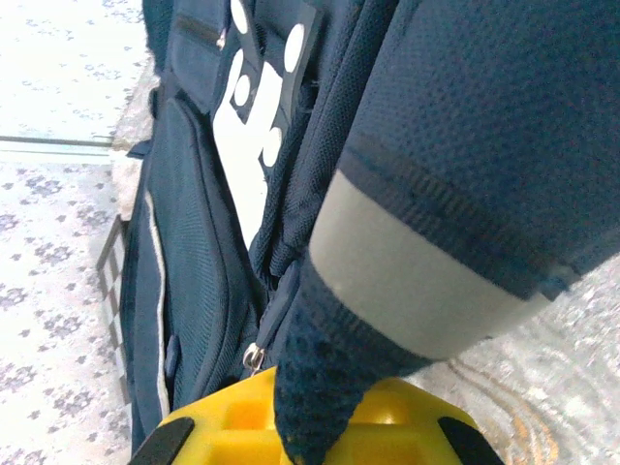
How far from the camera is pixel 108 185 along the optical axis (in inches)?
26.98

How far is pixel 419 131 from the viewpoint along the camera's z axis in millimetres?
50

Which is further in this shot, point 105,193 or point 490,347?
point 105,193

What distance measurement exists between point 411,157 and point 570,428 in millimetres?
164

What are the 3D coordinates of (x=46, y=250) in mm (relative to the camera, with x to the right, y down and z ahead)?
(-423, 29, 599)

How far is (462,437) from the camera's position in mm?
57

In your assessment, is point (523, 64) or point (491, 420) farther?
point (491, 420)

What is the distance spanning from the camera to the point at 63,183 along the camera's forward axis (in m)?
0.640

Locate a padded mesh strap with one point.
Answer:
(334, 368)

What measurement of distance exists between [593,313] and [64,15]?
0.546 metres

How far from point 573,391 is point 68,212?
2.339 feet

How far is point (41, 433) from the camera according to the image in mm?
531

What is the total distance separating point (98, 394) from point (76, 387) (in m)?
0.034

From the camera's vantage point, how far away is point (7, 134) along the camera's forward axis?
0.592 meters

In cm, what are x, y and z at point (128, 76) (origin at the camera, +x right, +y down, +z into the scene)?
(-26.3, -22.4, 53.7)

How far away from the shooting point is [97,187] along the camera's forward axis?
67.3cm

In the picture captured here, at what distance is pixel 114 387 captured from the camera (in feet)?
1.974

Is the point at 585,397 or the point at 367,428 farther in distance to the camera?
the point at 585,397
